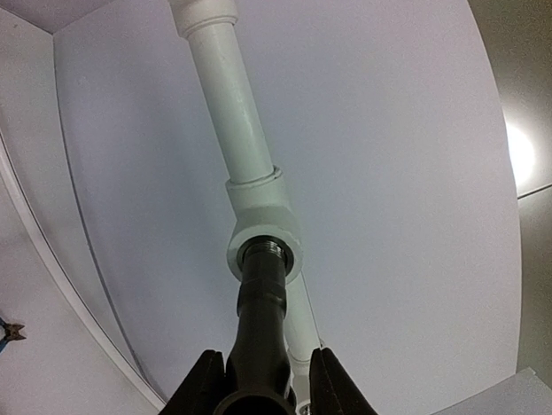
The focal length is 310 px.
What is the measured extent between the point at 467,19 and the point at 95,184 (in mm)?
864

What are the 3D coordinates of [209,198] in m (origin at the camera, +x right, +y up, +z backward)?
(-0.119, 0.017, -0.535)

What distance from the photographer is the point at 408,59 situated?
0.50 metres

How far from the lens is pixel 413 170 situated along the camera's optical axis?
1.740ft

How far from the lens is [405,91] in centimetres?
51.2

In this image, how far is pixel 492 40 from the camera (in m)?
0.51

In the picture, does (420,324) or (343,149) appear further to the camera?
(420,324)

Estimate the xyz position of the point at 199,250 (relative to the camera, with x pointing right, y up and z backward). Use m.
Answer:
(-0.141, -0.080, -0.548)

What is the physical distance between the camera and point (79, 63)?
0.50 m

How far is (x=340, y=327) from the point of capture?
0.57 meters

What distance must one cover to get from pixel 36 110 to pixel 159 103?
0.801 feet

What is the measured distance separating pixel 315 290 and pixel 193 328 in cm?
25.8

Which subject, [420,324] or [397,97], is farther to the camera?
[420,324]

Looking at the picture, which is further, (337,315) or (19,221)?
(337,315)

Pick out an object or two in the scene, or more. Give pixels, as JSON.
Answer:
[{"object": "faucet", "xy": [261, 314]}]

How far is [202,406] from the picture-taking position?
0.203 ft

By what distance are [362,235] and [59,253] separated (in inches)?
21.49

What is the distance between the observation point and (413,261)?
551mm
